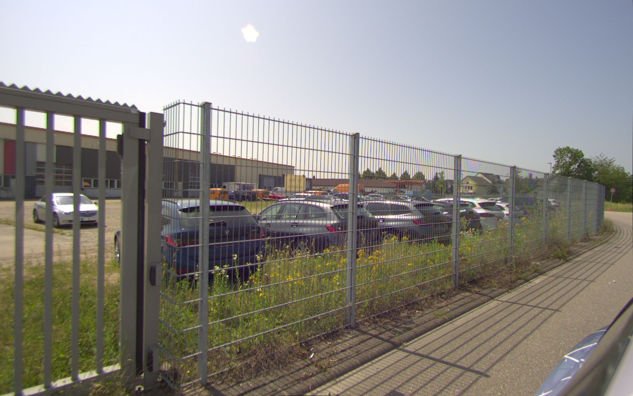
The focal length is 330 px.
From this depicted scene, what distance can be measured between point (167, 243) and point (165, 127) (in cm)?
265

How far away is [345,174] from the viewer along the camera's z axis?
340cm

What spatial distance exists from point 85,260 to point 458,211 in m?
8.36

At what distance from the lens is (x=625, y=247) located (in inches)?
395

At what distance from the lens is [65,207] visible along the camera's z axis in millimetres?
2150

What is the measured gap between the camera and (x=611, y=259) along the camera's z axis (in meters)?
8.04

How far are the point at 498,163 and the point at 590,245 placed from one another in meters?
6.70

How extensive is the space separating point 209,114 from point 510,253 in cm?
667

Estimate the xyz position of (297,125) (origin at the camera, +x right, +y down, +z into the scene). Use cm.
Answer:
(-13, -60, 297)

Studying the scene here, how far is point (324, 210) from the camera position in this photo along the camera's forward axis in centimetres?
326

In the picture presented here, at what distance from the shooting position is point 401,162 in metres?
4.16

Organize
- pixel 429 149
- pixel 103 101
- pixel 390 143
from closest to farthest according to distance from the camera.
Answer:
pixel 103 101 → pixel 390 143 → pixel 429 149

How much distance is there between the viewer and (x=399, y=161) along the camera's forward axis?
13.3ft

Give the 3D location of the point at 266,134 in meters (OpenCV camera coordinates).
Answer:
(-0.39, -0.50, 2.82)

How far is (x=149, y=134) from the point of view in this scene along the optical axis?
247 centimetres

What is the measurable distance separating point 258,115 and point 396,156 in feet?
6.80

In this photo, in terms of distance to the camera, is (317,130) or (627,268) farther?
(627,268)

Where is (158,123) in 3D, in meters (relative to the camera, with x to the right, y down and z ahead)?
(-1.18, -0.52, 2.52)

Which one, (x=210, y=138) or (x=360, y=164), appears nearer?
(x=210, y=138)

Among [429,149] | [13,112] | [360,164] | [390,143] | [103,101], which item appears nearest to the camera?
[13,112]

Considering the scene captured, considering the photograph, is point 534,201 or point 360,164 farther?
point 534,201

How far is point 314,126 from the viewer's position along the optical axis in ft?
10.0

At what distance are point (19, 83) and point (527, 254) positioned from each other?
8728mm
